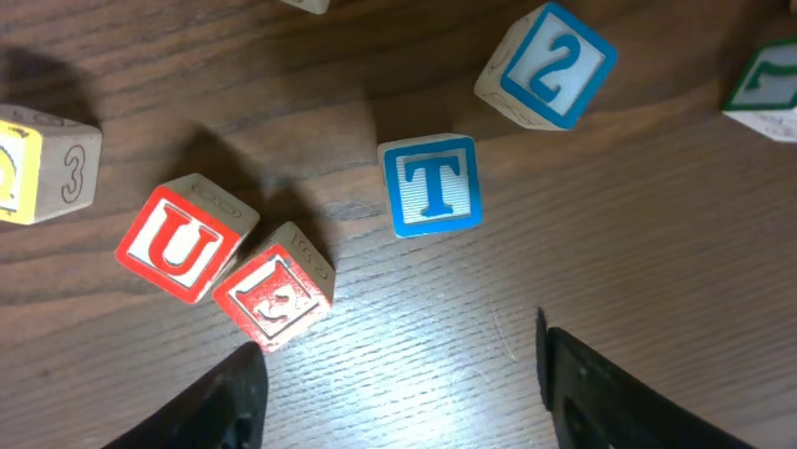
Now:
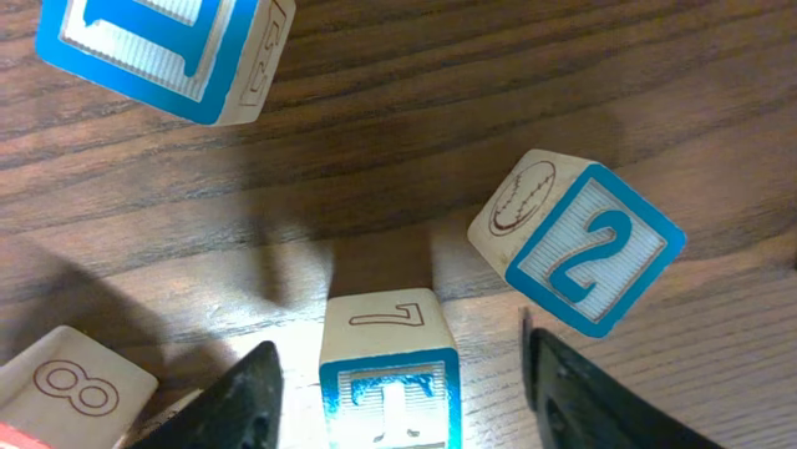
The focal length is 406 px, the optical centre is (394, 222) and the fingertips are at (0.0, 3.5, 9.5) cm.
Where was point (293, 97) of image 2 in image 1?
out of view
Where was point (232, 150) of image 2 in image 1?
[308, 36]
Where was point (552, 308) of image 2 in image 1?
[532, 106]
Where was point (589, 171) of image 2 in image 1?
[548, 8]
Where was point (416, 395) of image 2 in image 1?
[448, 174]
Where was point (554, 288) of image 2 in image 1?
[533, 91]
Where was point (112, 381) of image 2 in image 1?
[234, 205]
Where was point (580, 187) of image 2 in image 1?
[543, 19]
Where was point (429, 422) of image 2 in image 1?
[457, 196]
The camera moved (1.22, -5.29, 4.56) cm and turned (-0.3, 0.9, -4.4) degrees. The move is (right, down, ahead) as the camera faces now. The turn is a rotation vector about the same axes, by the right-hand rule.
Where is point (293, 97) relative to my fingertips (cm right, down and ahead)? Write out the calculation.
In image 1: out of view, so can't triangulate
Depth ≈ 9.9 cm
Right of the camera = (x - centre x) × depth / focal length = (293 - 394) × 9.9 / 406 = -2.5 cm
Down from the camera = (y - centre y) × depth / focal length = (97 - 222) × 9.9 / 406 = -3.0 cm
From the fingertips = (right, down, depth) - fingertips = (-2.5, -3.0, 9.9) - (0.0, 3.5, 9.5) = (-2.5, -6.5, 0.4) cm
Is that point where the fingertips would close? no
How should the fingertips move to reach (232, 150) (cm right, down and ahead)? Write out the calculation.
In image 1: (308, 36)
Lens distortion: small
With the camera's turn undone = (308, 36) rotated by (0.3, -0.9, 4.4) degrees = (316, 26)
Disparity in y = 26 - 150 = -124 px
Pixels from centre = 26 - 222 = -196 px
Depth = (focal length × move down - pixels from centre × move ahead) / disparity = (406 × (-5.29) - (-196) × 4.56) / (-124) = (-2147.74 - (-893.76)) / (-124) = -1253.98 / (-124) = 10.1 cm
Right of the camera = (x - centre x) × depth / focal length = (232 - 394) × 10.1 / 406 = -4.0 cm
Down from the camera = (y - centre y) × depth / focal length = (150 - 222) × 10.1 / 406 = -1.8 cm
From the fingertips = (right, down, depth) - fingertips = (-4.0, -1.8, 10.1) - (0.0, 3.5, 9.5) = (-4.0, -5.3, 0.6) cm
Is that point where the fingertips would close? no
